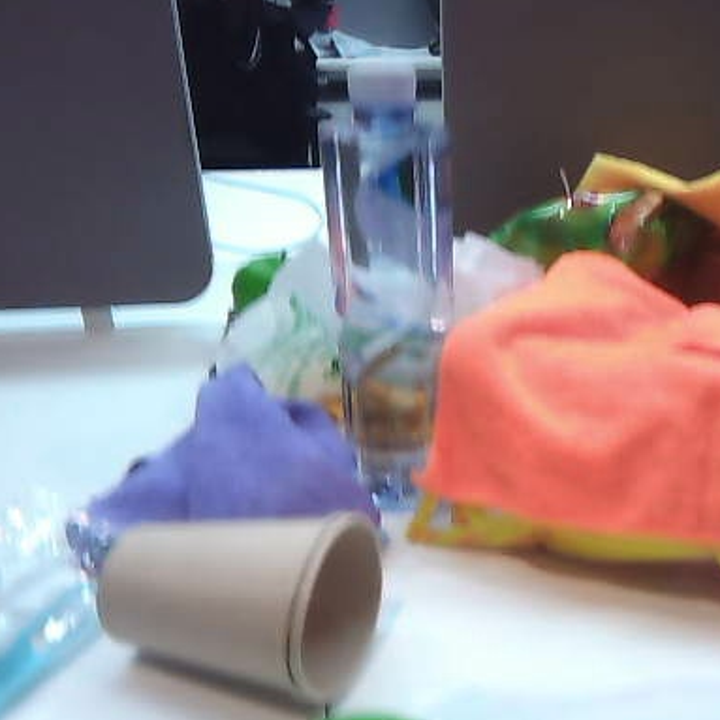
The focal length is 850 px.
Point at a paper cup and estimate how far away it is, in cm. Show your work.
Pixel: (269, 602)
Endpoints: (98, 608), (376, 608)
Size in pixels = 376 − 98 = 278 px
Physical size ≈ 10.4 cm
Depth = focal length × physical size / size in pixels = 850 × 10.4 / 278 = 31.8 cm
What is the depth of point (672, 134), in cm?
68.1
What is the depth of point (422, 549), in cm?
42.1
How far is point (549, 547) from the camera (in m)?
0.411
